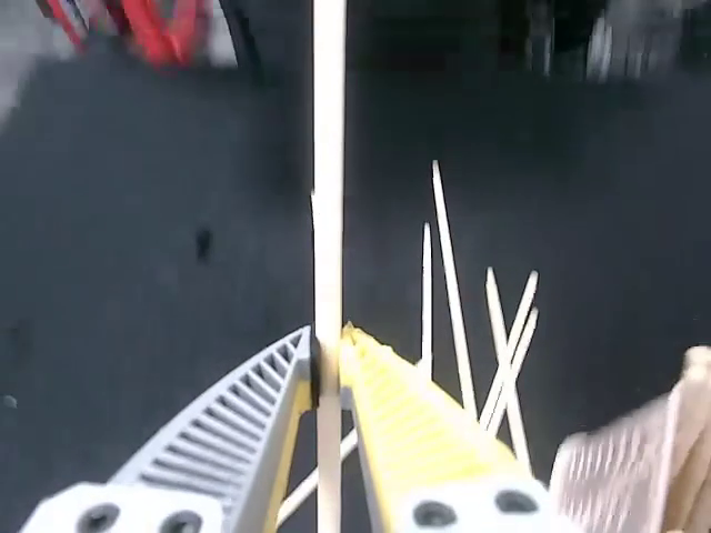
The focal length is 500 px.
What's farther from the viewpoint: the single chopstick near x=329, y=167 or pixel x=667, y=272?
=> Pixel x=667, y=272 is more distant.
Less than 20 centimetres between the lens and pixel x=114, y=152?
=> no
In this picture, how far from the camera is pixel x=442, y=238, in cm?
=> It's roughly 38.5 centimetres from the lens.
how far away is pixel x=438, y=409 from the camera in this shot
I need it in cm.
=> Pixel x=438, y=409 sits about 9.9 centimetres away.
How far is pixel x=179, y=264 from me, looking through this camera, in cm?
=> About 40.4 centimetres.
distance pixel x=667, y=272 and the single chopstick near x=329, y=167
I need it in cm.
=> approx 33.0 centimetres
